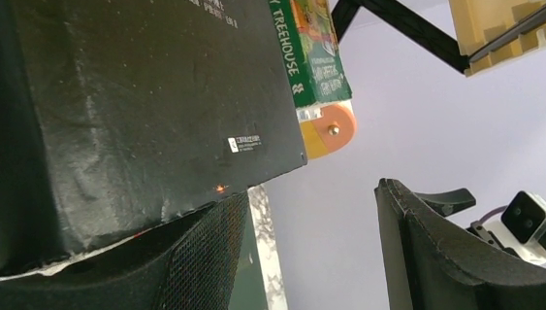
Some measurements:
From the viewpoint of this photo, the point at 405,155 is 976 mm away.
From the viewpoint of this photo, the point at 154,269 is 79 mm away.
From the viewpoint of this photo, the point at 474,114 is 927 mm away.
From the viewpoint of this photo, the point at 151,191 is 95 mm away.
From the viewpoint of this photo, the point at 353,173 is 1012 mm away.
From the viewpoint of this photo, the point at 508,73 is 907 mm away.
